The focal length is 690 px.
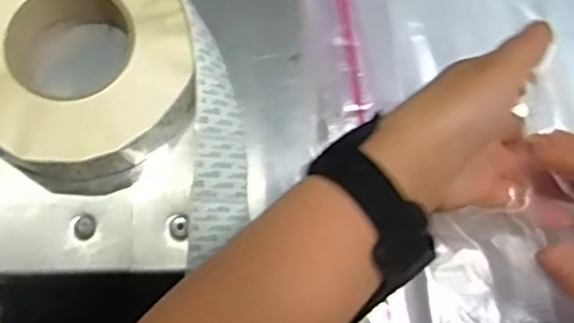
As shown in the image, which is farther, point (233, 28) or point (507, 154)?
point (233, 28)

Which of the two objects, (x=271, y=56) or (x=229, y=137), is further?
(x=271, y=56)

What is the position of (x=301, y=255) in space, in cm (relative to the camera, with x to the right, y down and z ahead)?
(0.5, 4.0, 31.0)

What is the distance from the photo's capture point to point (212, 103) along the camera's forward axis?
41.3cm

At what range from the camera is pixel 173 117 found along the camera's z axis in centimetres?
41.4

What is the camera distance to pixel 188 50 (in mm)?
408

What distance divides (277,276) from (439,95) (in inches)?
4.66

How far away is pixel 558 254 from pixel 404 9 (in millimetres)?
187

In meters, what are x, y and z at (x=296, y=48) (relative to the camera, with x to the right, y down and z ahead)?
(0.006, -0.077, 0.467)

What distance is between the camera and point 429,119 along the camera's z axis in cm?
34.1

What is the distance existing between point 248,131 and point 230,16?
0.09 m

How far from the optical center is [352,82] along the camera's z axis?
17.51 inches

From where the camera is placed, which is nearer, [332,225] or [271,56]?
[332,225]

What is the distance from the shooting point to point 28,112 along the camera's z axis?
0.39 m

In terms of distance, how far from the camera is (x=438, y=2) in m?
0.46

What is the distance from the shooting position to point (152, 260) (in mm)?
416

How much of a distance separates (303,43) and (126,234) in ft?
0.56

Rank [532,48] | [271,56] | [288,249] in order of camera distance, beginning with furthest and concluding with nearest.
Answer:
1. [271,56]
2. [532,48]
3. [288,249]

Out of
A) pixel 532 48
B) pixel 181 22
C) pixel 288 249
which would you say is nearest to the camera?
pixel 288 249

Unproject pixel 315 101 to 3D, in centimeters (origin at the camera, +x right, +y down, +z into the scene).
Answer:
(1.8, -3.9, 44.9)

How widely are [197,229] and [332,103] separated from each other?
0.12 m

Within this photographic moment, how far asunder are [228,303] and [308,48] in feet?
0.71

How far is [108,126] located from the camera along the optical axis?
0.40 meters
